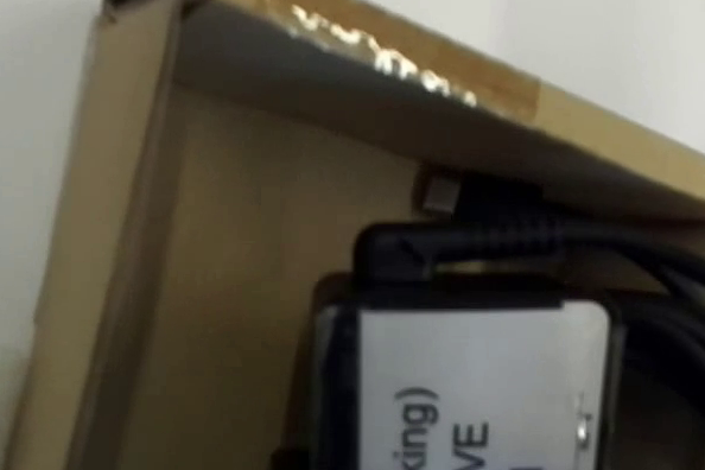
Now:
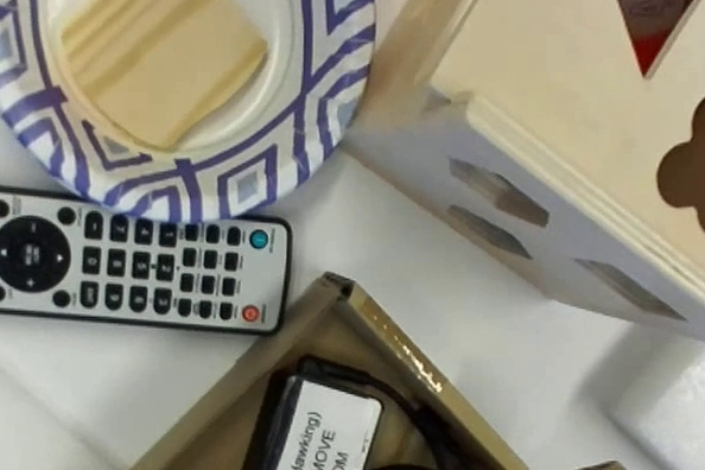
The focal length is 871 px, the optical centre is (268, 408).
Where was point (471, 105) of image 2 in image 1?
out of view
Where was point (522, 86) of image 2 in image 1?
out of view
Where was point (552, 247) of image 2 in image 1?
out of view
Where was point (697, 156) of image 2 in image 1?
out of view
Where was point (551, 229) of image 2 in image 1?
out of view
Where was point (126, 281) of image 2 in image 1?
out of view
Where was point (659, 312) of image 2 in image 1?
out of view
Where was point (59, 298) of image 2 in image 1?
out of view
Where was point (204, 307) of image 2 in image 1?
out of view
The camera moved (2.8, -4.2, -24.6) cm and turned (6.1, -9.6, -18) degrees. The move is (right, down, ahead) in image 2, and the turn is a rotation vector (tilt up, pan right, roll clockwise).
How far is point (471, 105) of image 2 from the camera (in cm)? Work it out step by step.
Same point in image 1: out of view, so can't triangulate
Depth ≈ 26.5 cm
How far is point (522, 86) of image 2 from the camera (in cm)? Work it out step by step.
Same point in image 1: out of view, so can't triangulate
Depth ≈ 27.1 cm
